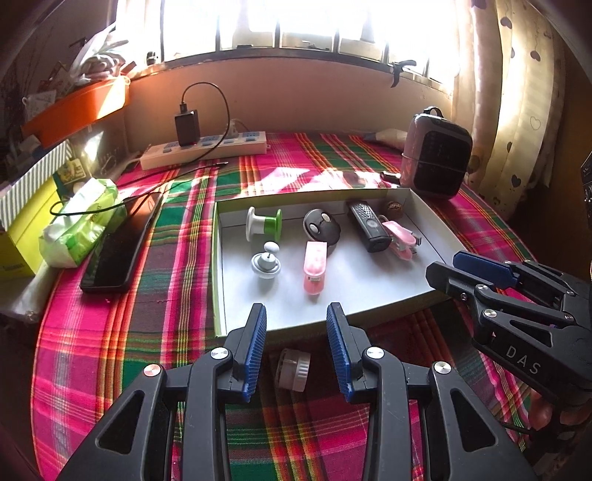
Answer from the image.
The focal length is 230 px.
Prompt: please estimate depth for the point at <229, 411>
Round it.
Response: About 12 centimeters

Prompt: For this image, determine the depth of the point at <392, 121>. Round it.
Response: About 52 centimeters

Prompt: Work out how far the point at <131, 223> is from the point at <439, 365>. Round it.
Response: About 32 centimeters

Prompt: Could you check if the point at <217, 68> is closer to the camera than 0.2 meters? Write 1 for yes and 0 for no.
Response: 0

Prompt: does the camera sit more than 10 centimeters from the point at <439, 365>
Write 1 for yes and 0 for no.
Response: 0

